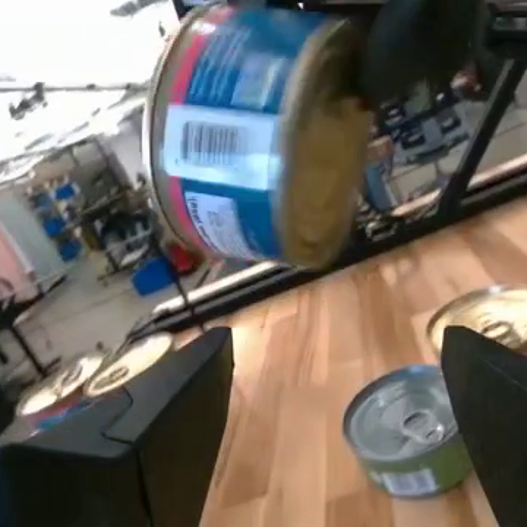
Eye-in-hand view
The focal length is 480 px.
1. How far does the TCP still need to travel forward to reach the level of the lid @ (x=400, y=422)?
Counting only the direction the gripper points, the lid @ (x=400, y=422) is ahead of the jaw tips by 5.8 inches.
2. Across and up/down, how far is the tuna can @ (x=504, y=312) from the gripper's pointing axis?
The in-plane displacement from the gripper axis to the tuna can @ (x=504, y=312) amounts to 5.2 inches to the right and 3.5 inches down.
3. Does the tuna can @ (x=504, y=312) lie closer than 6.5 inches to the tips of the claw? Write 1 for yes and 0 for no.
0
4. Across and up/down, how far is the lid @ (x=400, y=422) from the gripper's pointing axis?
To center the lid @ (x=400, y=422) on the tool axis, the gripper moves 2.0 inches to the right and 5.3 inches down.
